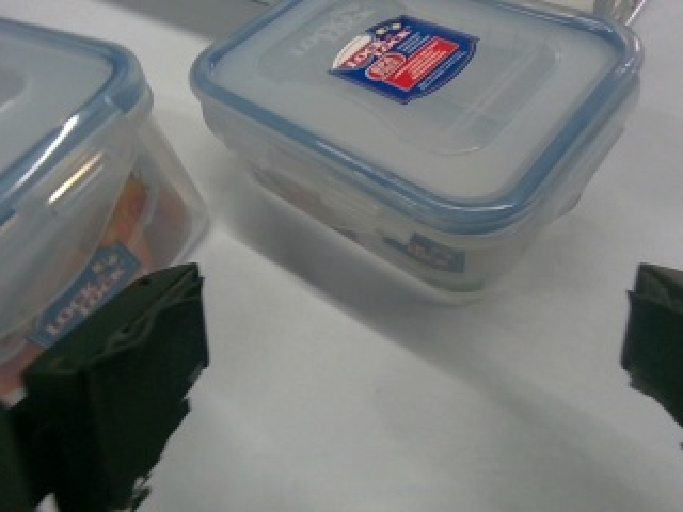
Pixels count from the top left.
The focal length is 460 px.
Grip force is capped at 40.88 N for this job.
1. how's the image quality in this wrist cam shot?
It's a bit soft and grainy, but the main objects are still easy to make out.
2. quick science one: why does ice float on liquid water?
Ice is less dense than liquid water because water expands as it freezes.
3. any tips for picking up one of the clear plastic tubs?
Grip the sides gently, keep it level
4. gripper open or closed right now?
Open, with a wide gap
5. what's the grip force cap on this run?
The grip force cap is 40.88 N.
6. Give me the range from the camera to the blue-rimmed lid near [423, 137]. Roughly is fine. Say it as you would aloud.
one hundred twenty-two millimetres
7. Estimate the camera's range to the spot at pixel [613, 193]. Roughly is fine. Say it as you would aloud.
one hundred sixty-one millimetres
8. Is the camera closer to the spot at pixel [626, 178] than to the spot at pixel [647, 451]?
nope
